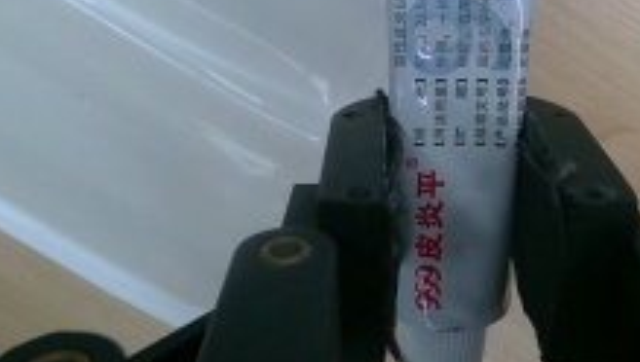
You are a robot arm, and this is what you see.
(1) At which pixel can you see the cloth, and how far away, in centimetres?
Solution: not in the image
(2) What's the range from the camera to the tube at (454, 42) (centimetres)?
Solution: 8
